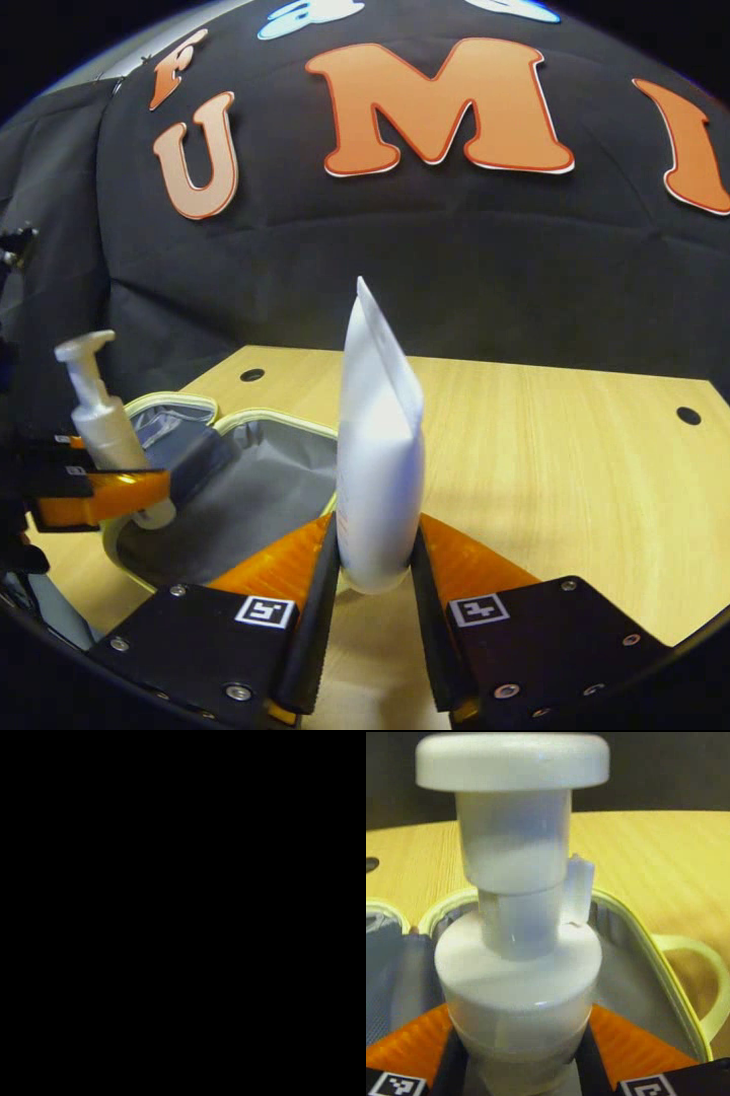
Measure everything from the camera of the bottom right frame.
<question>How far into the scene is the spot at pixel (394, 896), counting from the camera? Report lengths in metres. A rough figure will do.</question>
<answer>0.42 m</answer>
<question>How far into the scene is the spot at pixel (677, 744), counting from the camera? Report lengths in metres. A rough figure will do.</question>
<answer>0.49 m</answer>
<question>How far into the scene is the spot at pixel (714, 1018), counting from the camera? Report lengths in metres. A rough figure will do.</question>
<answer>0.23 m</answer>
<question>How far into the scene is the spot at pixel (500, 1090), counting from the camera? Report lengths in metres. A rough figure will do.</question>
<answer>0.13 m</answer>
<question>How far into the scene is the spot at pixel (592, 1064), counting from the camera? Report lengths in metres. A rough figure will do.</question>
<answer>0.10 m</answer>
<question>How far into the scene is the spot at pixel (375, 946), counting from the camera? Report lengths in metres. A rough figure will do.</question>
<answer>0.30 m</answer>
